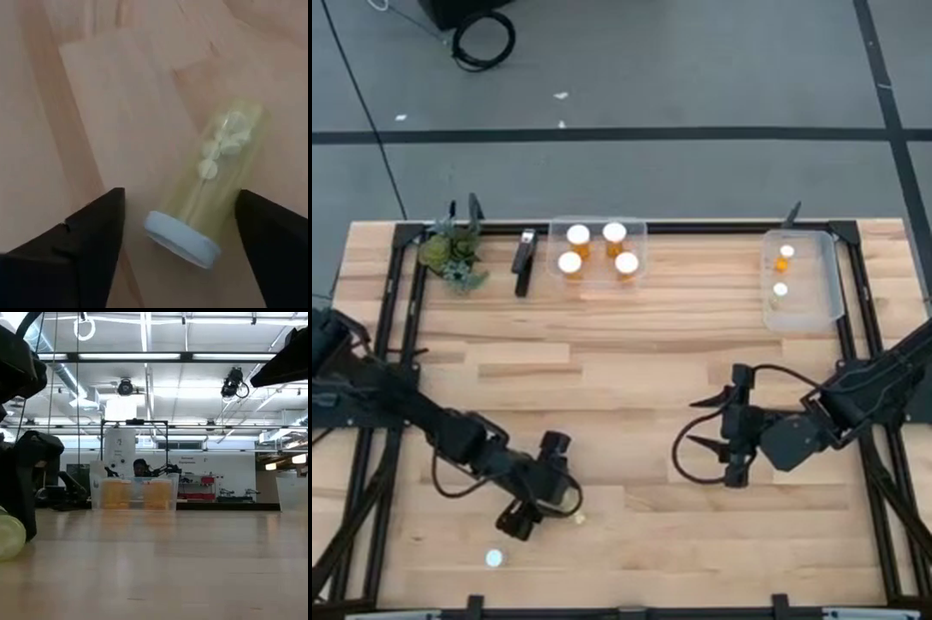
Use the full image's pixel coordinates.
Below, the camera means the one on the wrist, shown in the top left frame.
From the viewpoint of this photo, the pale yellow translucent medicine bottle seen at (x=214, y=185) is 108 mm away.
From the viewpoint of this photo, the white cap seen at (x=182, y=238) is 95 mm away.
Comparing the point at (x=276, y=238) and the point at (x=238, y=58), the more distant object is the point at (x=238, y=58).
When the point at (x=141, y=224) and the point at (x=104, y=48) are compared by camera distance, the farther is the point at (x=104, y=48).
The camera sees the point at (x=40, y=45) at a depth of 148 mm.
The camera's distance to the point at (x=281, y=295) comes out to 74 mm.
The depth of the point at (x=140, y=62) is 144 mm.
